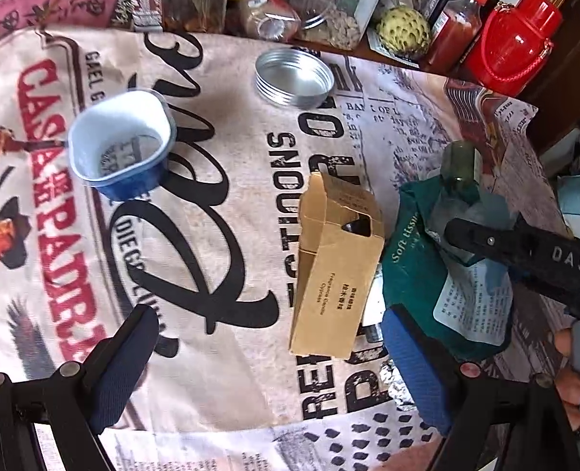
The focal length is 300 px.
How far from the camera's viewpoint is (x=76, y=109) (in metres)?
0.178

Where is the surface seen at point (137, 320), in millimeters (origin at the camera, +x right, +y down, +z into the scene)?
(-52, 30, 90)

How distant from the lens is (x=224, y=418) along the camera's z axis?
0.481 ft

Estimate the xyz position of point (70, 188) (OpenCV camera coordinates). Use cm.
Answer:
(-15.7, -3.3, 16.9)

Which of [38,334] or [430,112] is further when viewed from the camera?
[430,112]

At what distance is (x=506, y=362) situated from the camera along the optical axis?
0.647 ft

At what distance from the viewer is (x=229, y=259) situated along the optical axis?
181mm

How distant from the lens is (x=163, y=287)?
0.542 feet

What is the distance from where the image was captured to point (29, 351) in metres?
0.126

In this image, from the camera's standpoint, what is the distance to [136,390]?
0.460ft

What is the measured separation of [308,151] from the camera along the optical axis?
222 mm

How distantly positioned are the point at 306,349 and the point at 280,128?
0.164 metres

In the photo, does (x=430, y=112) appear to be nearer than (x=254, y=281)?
No

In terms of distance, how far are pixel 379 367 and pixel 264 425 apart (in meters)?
0.082

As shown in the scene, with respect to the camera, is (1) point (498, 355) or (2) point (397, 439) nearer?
(2) point (397, 439)

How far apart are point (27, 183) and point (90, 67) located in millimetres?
106

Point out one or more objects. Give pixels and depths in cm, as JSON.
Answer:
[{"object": "round lid", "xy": [294, 77], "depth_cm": 23.7}, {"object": "brown box", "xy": [335, 274], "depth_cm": 15.7}, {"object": "blue-and-white cup", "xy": [122, 143], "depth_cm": 19.0}, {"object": "tablecloth", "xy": [221, 187], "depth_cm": 19.6}]

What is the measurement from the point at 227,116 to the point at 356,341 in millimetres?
190
